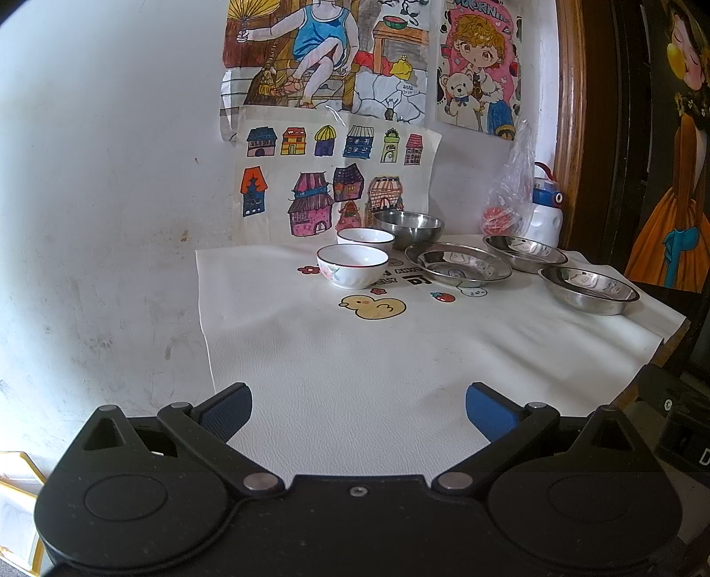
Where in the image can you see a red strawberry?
(443,296)

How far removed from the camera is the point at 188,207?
0.467 metres

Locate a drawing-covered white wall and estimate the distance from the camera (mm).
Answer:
[111, 178], 385 mm

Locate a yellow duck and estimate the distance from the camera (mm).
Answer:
(374, 306), 370 mm

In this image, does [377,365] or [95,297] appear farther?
[95,297]

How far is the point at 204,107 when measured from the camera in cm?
40.6

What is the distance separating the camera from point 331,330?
0.318 metres

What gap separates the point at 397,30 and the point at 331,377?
611 mm

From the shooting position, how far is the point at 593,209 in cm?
69.5

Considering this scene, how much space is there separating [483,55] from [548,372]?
684 millimetres

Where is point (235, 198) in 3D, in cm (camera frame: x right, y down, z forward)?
(-19.9, -17.4, 49.5)

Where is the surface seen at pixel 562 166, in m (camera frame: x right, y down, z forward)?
(0.505, -0.343, 0.654)

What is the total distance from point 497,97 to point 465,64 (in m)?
0.117

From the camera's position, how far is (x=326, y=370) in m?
0.263

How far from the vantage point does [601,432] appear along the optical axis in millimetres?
72

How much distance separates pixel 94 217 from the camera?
39.6cm

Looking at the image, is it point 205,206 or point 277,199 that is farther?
point 277,199

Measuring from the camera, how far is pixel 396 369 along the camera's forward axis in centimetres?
27.0

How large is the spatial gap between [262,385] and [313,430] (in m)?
0.058

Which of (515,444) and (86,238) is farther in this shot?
(86,238)
